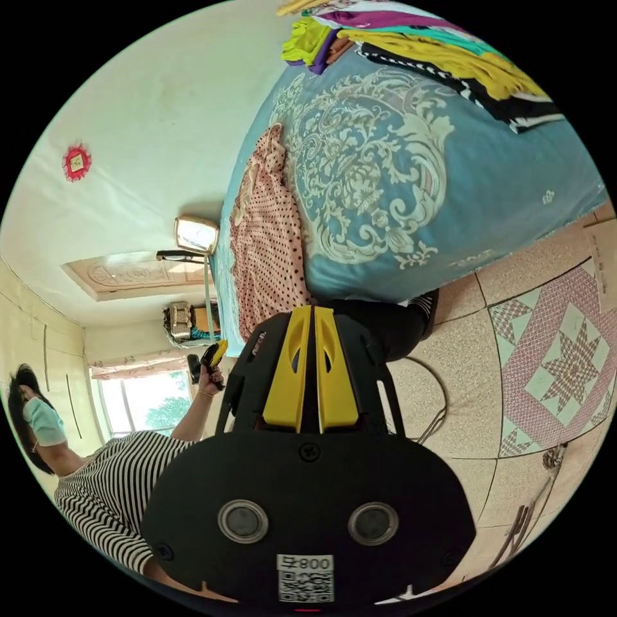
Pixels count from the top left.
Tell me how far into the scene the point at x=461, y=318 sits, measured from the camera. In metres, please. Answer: 0.534 metres
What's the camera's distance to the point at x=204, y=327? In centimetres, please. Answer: 277.2 centimetres
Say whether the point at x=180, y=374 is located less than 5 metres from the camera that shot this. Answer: yes
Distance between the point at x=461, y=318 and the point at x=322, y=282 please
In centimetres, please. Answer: 59.4 centimetres
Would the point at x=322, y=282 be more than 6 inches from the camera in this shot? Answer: yes
